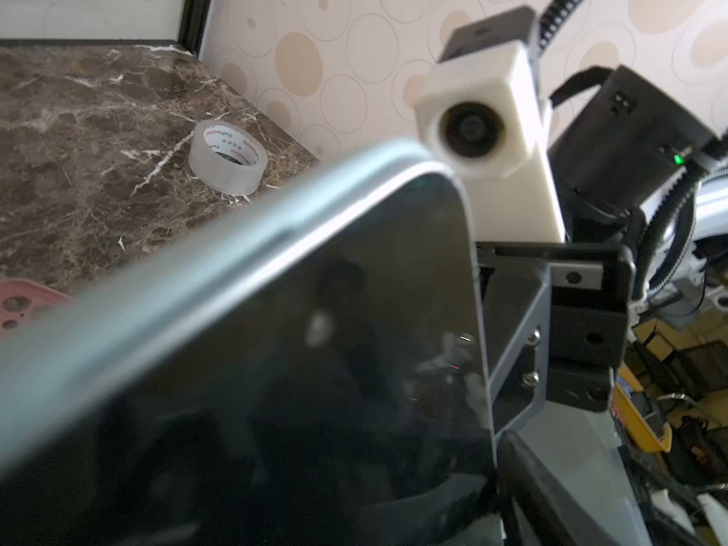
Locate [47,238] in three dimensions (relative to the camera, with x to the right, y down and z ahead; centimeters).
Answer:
(-28.7, -3.0, 30.3)

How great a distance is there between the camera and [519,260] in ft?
0.40

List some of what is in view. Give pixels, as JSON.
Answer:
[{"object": "empty pink case", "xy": [5, 307]}, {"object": "tape roll", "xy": [229, 158]}, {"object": "screen", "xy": [308, 378]}]

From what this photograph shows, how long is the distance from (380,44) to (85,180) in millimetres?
507

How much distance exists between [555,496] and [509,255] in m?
0.09

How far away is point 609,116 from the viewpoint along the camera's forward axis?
0.491 feet

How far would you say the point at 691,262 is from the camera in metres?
0.32

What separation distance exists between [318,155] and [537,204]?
67.7 centimetres

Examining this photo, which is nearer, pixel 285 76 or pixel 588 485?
pixel 588 485

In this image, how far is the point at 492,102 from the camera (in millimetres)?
85

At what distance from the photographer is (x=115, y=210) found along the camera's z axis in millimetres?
353

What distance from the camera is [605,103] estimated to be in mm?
152

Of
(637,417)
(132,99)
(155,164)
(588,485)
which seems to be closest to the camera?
(155,164)

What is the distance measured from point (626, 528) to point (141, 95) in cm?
104.3

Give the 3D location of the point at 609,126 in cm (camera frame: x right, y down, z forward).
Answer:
(12.8, -7.1, 15.0)

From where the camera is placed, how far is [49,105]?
1.263 feet

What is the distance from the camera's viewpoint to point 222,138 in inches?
18.83

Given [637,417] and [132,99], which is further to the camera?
[637,417]
